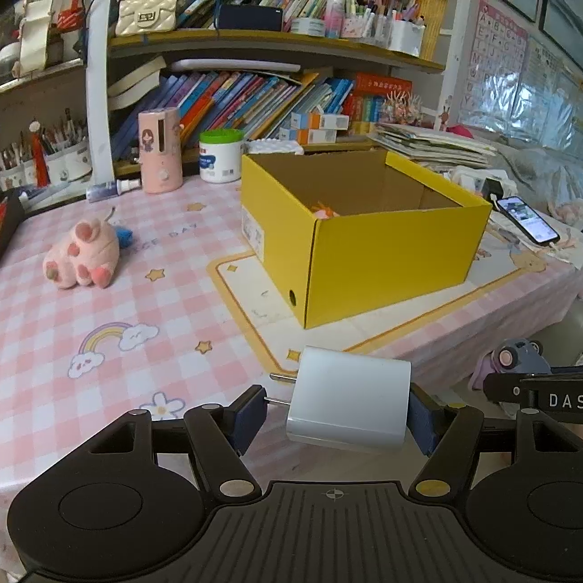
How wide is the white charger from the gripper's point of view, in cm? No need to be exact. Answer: roughly 5 cm
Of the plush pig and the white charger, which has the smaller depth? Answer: the white charger
